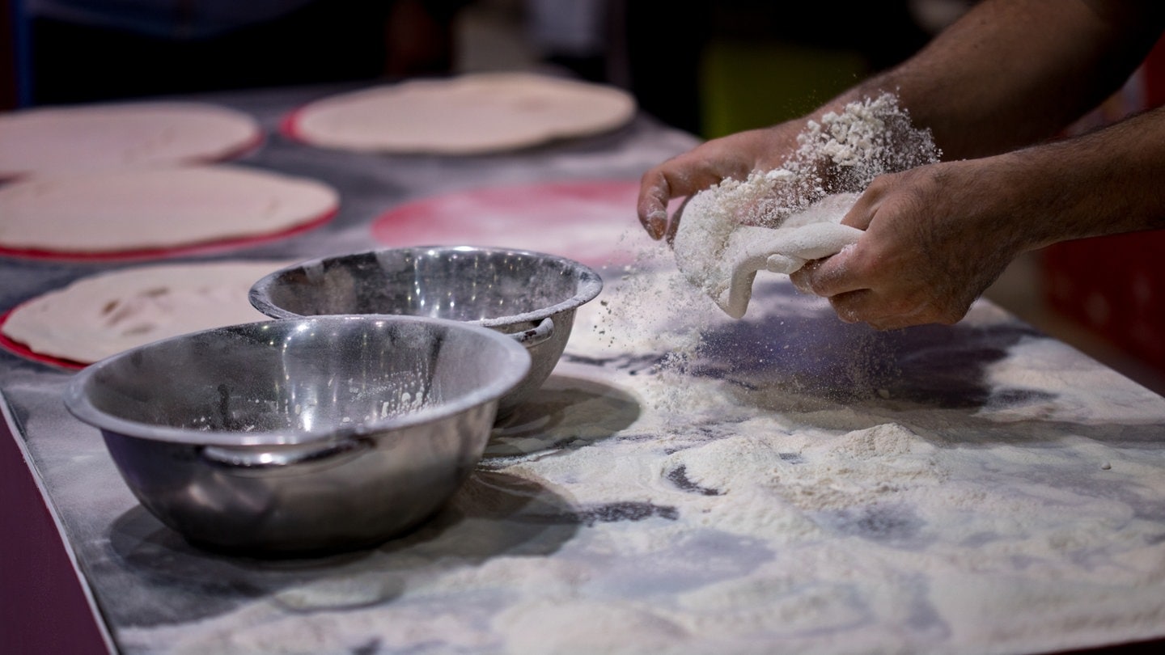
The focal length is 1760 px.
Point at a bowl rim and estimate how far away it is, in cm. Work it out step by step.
Pixel: (301, 437)
Edges: (70, 412), (528, 371)
Apparent size = √((528 − 70)² + (412 − 371)²) = 460 px
Actual size ≈ 25.3 cm
Depth = focal length × actual size / apparent size = 1760 × 25.3 / 460 = 96.8 cm
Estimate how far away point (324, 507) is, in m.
0.971
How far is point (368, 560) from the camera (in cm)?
100.6
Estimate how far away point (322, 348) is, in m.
1.110
